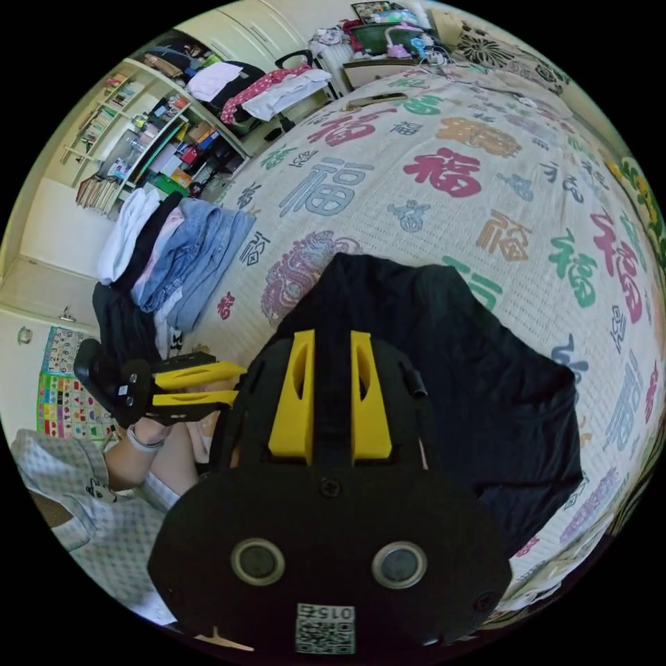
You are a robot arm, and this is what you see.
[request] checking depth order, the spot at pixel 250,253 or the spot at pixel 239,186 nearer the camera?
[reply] the spot at pixel 250,253
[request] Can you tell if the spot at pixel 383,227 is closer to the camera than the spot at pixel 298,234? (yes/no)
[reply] yes
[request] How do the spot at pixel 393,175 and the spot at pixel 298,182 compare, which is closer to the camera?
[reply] the spot at pixel 393,175
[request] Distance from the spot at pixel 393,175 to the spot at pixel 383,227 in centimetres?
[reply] 11.1 cm
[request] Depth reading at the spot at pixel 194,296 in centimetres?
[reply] 32.8 cm
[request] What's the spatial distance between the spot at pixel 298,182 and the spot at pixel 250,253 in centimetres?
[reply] 17.3 cm
